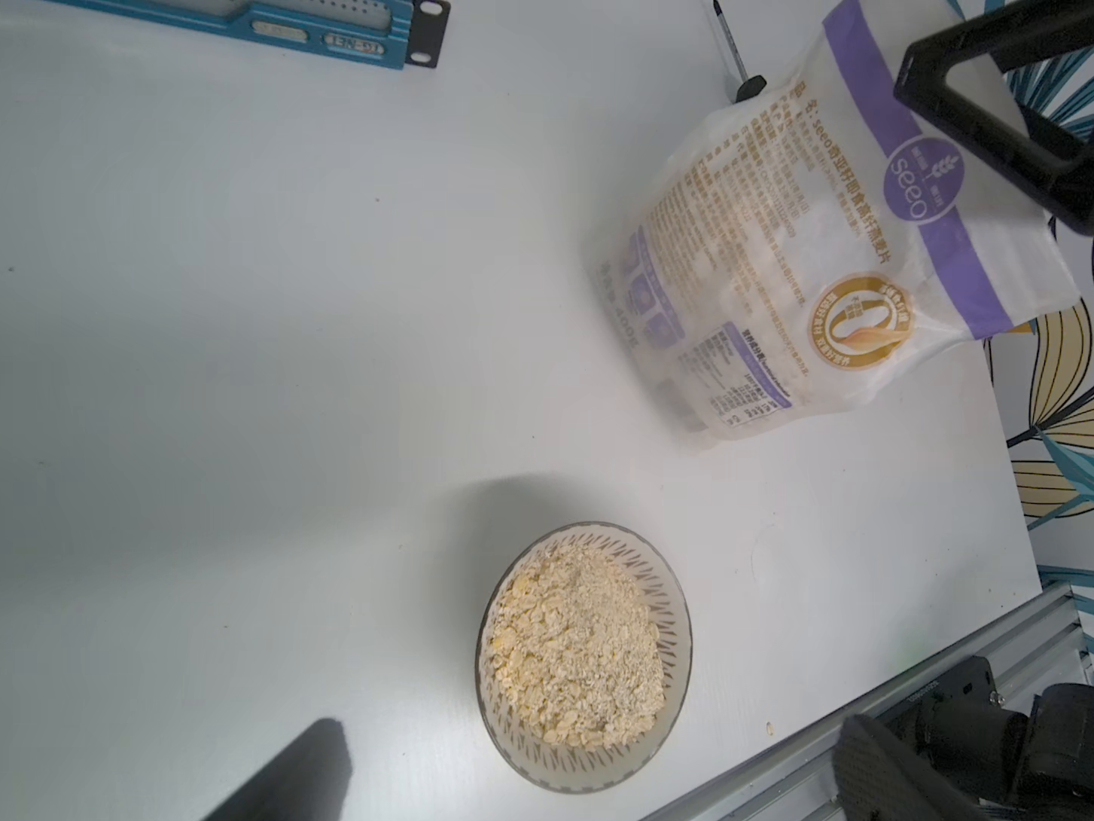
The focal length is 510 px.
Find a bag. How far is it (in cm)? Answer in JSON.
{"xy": [824, 246], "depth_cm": 22.9}
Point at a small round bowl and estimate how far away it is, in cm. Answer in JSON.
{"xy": [573, 770], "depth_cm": 23.5}
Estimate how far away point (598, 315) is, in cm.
34.3
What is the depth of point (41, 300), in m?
0.213
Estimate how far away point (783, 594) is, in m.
0.379
